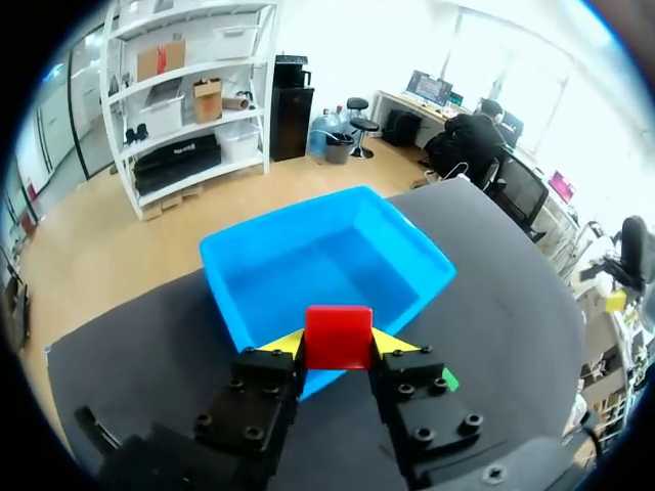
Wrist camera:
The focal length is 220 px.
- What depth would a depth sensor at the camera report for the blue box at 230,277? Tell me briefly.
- Depth: 22.7 cm.
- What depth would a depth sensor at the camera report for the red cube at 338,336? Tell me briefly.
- Depth: 9.7 cm.
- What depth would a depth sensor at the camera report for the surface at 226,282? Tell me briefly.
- Depth: 22.4 cm.
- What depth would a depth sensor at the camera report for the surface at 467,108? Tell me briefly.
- Depth: 205.5 cm.
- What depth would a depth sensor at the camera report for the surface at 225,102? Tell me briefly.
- Depth: 111.0 cm.
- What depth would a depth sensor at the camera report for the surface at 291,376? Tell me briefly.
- Depth: 7.2 cm.
